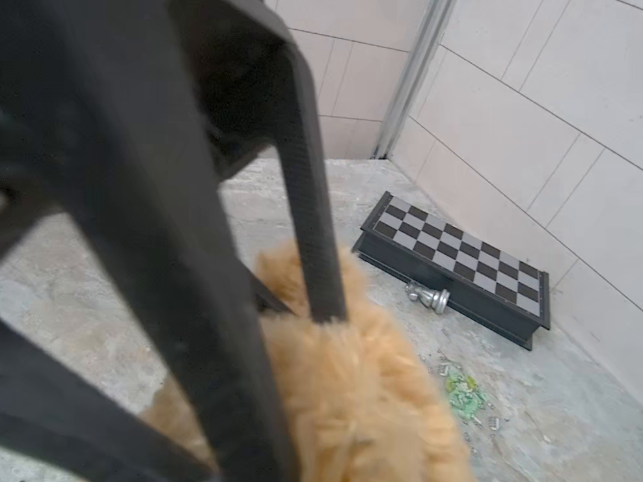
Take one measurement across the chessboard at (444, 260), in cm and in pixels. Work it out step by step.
Actual size ≈ 24.7 cm
Opposite edges: (367, 218), (549, 317)
Size in the image = sqrt((549 - 367)^2 + (317 - 218)^2) = 207 px
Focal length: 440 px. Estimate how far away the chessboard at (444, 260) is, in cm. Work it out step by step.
Distance = focal length * actual size / size in the image = 440 * 24.7 / 207 = 52.5 cm
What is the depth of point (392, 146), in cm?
87.1
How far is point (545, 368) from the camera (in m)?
0.520
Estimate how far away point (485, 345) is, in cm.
52.1
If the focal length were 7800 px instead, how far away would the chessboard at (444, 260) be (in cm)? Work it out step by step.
Distance = focal length * actual size / size in the image = 7800 * 24.7 / 207 = 930.7 cm
